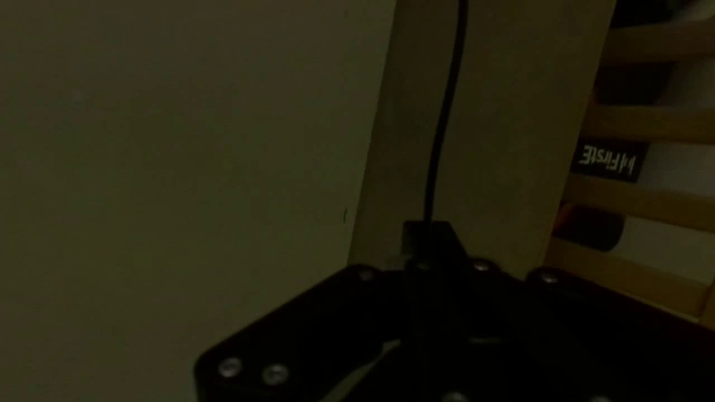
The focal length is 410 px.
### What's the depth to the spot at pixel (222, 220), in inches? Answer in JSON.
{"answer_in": 6.9}

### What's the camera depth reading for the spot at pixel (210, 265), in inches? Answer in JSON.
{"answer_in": 7.0}

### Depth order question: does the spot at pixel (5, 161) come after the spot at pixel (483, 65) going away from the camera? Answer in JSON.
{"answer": false}

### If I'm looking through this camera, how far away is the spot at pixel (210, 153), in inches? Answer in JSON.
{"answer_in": 6.6}

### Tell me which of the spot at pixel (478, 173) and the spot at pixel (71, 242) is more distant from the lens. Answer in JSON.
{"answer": "spot at pixel (478, 173)"}

